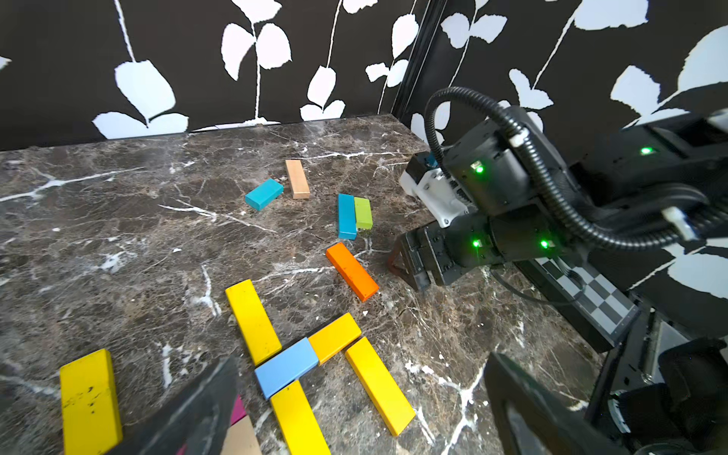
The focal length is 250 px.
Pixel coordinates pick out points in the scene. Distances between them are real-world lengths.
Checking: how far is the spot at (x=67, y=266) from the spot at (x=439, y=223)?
17 inches
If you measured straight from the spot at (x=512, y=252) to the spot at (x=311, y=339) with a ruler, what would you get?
9 inches
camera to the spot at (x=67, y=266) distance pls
11 inches
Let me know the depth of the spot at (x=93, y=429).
8 inches
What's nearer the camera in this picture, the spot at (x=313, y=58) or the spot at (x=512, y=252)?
the spot at (x=512, y=252)
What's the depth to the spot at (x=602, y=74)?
19 inches
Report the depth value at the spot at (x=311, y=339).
12 inches
